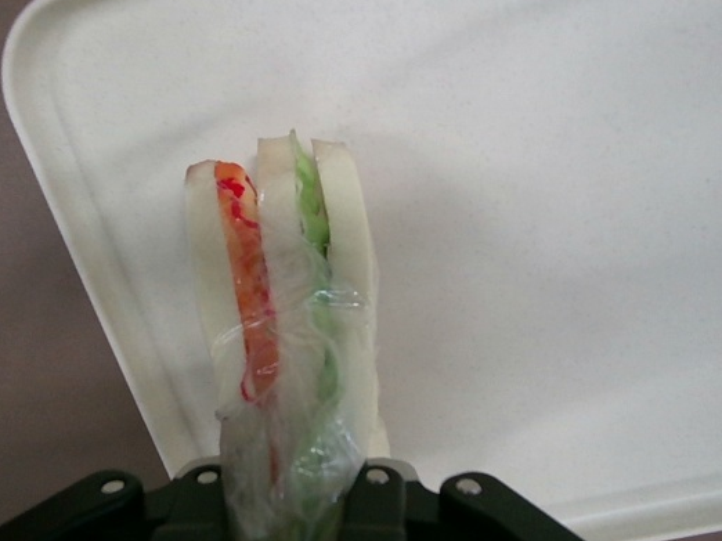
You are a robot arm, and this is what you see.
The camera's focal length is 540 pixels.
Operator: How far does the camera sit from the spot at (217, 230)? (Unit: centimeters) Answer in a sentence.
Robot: From where the picture was taken, the spot at (217, 230) is about 15.1 centimeters away.
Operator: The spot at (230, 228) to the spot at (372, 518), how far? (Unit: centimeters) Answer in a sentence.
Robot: The real-world distance between the spot at (230, 228) and the spot at (372, 518) is approximately 8.6 centimeters.
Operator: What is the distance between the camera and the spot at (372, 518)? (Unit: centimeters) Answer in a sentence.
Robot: The spot at (372, 518) sits 10.0 centimeters from the camera.
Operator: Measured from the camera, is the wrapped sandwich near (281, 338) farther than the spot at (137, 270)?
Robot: nope
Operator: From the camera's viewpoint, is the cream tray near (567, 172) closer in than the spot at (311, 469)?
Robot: nope
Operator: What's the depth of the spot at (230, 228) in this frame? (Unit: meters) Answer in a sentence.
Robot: The spot at (230, 228) is at a depth of 0.150 meters.
